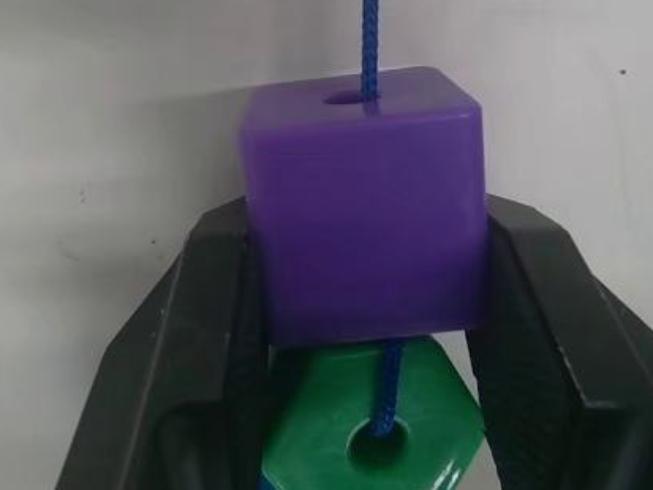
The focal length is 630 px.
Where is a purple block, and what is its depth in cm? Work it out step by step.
Location: (364, 193)
Edges: (251, 220), (484, 193)
Apparent size = sqrt((484 - 251)^2 + (220 - 193)^2) = 235 px
Real size ≈ 2.8 cm
Depth = focal length * real size / apparent size = 630 * 2.8 / 235 = 7.5 cm
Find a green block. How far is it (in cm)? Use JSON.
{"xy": [347, 479], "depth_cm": 8.6}
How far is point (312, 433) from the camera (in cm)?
8.6
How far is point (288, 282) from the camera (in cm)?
7.7
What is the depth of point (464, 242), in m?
0.076
